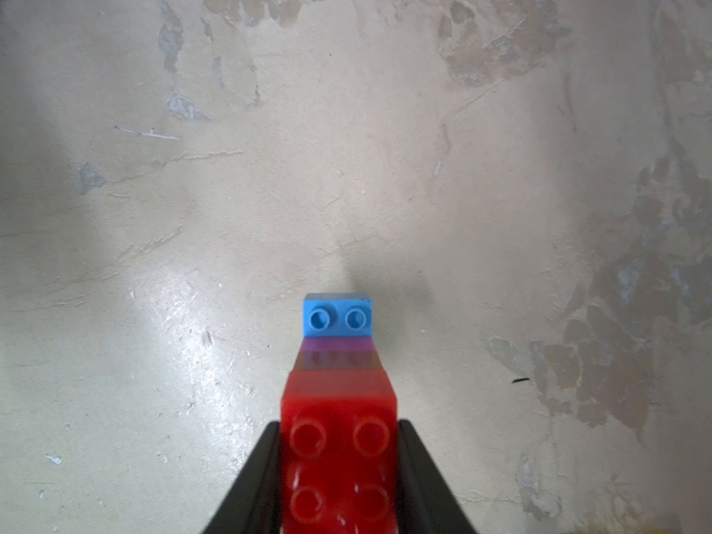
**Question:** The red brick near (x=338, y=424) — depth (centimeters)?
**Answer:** 8.5 centimeters

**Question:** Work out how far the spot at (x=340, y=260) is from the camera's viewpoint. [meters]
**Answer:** 0.204 meters

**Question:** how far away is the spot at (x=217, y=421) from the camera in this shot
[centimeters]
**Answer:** 20.6 centimeters

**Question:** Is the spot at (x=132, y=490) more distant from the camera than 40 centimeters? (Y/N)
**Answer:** N

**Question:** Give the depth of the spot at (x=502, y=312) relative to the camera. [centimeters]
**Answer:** 21.4 centimeters

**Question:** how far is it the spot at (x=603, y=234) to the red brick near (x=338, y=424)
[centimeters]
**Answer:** 21.7 centimeters

